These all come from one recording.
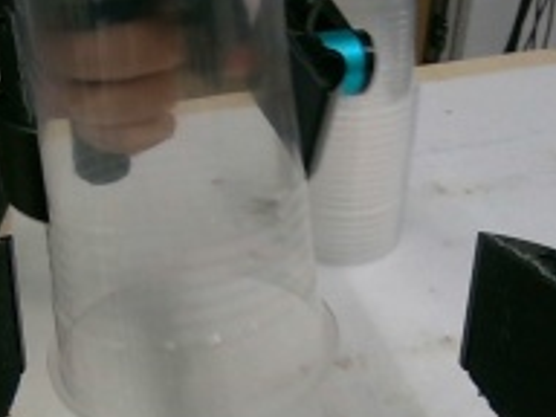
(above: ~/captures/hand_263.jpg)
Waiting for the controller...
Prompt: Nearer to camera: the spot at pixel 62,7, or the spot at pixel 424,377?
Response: the spot at pixel 62,7

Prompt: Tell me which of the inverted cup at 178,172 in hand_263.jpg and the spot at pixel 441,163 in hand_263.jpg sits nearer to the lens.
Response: the inverted cup at 178,172 in hand_263.jpg

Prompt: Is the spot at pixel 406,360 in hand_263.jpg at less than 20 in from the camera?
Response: yep

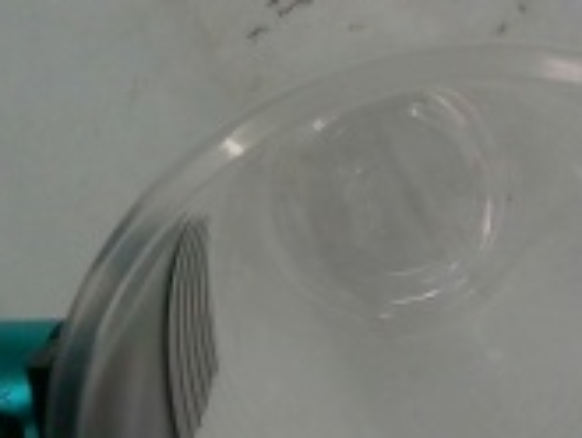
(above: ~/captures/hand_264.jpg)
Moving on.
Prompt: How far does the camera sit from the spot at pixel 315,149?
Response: 7 in

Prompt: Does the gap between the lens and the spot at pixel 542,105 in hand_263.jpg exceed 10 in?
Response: yep

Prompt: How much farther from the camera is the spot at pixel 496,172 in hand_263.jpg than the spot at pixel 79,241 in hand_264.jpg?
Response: 11 in

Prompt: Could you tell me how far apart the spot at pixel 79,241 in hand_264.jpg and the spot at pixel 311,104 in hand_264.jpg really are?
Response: 2 in

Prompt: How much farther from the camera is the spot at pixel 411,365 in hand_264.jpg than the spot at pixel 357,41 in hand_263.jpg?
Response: 1 in

